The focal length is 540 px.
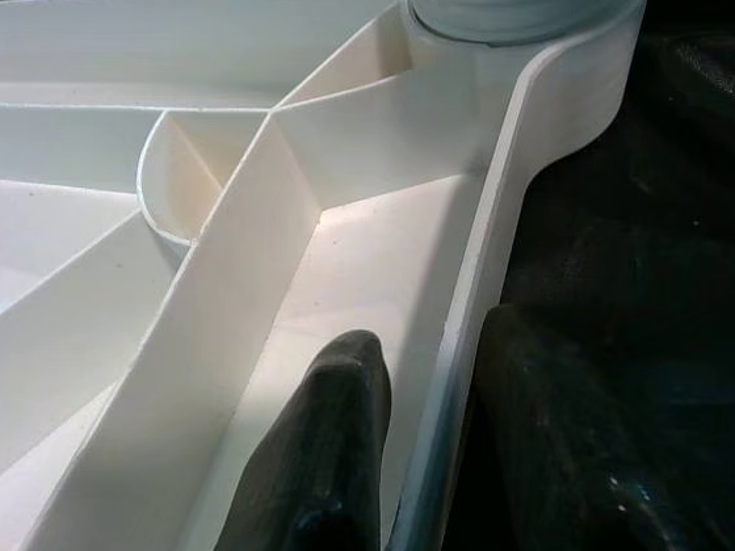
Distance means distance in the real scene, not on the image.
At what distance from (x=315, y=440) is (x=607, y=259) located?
0.08 m

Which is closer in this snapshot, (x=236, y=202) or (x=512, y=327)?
(x=512, y=327)

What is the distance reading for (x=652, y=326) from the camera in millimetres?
104

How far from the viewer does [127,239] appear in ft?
0.42

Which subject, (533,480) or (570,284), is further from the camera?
(570,284)

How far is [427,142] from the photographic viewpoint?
0.14m

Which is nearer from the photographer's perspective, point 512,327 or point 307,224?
point 512,327

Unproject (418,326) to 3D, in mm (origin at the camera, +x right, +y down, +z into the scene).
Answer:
(12, 12, 126)

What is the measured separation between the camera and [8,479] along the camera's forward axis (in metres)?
0.13

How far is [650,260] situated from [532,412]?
0.208 feet

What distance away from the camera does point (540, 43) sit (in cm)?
11.3

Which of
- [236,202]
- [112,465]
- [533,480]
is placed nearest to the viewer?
[533,480]

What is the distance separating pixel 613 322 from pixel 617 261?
0.01 meters

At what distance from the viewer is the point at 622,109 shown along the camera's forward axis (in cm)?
13.4

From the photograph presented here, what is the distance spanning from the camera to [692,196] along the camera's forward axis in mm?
117

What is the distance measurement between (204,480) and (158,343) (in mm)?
34

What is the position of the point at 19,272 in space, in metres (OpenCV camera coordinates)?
(-0.114, -0.001, 0.176)

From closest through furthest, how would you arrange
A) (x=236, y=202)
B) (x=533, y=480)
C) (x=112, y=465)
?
(x=533, y=480) < (x=112, y=465) < (x=236, y=202)

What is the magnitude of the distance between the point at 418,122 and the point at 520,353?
0.250 ft

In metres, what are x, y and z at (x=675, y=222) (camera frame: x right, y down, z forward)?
(0.067, -0.012, 0.115)

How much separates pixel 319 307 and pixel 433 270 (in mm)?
30

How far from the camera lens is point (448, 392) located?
0.256ft

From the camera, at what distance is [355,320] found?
0.420 feet
